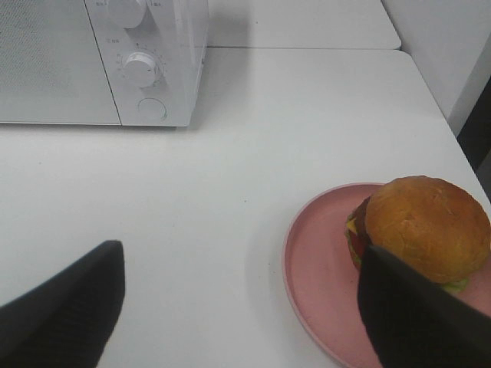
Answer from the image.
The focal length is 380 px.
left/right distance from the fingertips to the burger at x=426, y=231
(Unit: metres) Right 0.144 metres
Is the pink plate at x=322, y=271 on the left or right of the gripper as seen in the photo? Right
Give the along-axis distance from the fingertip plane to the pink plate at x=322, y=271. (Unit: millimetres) Approximately 205 millimetres
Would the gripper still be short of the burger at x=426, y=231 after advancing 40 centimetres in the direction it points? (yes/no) No
